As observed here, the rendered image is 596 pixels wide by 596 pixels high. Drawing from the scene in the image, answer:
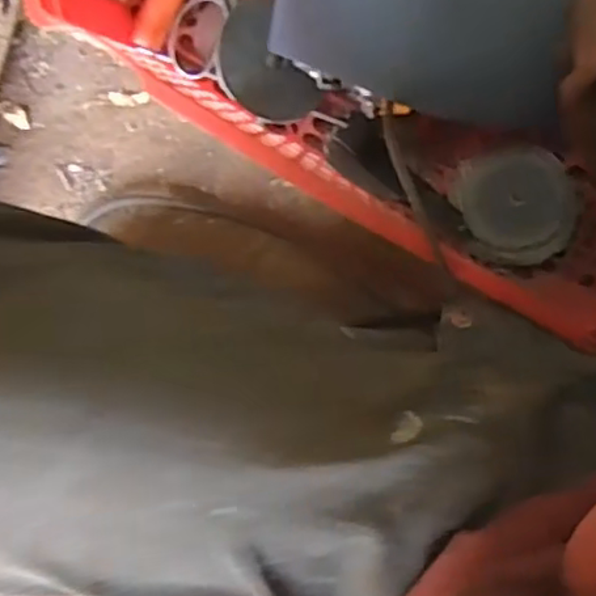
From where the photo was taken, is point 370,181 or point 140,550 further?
point 370,181

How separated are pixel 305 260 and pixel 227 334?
36.1 centimetres

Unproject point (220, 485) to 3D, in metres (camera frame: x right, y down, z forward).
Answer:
(-0.024, 0.060, 0.253)

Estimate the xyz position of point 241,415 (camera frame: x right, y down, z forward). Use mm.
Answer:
(-18, 39, 257)

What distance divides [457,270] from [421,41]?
162mm

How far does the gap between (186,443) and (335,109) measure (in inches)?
15.90

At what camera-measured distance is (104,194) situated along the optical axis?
0.606 m

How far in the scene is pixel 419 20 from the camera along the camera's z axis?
1.655 ft

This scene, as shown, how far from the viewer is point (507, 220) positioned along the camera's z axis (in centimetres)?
58.2

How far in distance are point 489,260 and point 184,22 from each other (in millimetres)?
298

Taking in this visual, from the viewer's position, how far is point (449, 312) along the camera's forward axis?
0.525 metres

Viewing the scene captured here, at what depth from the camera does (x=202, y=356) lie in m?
0.255

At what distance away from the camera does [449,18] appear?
500mm

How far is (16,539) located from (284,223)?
0.411m

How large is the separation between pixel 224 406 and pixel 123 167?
1.275 feet

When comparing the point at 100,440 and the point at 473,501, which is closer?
the point at 100,440

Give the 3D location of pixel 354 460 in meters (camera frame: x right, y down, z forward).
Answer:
(0.021, 0.059, 0.277)

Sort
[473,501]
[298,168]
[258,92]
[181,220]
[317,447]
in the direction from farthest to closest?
1. [181,220]
2. [258,92]
3. [298,168]
4. [473,501]
5. [317,447]

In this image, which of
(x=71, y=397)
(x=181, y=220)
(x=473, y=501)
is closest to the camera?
(x=71, y=397)

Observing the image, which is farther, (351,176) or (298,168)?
(351,176)

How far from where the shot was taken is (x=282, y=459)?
0.862 feet

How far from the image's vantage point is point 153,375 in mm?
244

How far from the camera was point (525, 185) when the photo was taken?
57.5 cm
